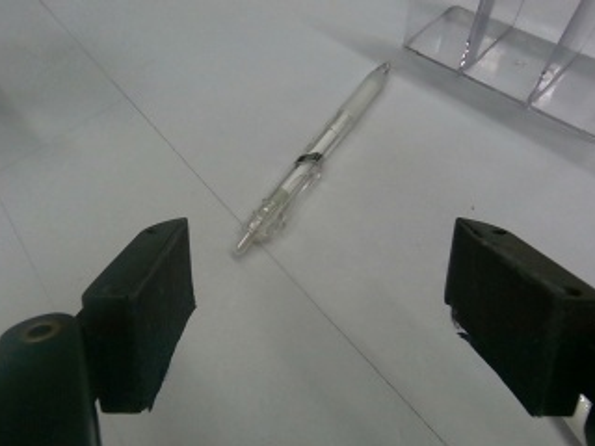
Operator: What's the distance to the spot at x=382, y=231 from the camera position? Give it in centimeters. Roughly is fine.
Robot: 19 cm
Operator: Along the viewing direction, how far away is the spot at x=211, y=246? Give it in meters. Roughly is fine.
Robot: 0.19 m
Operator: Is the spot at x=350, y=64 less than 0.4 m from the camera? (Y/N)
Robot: Y
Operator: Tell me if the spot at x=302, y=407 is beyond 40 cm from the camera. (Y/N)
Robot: N
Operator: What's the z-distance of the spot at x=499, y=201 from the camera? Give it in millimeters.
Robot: 193 mm
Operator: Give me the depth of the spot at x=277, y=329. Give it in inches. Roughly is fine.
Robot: 7 in
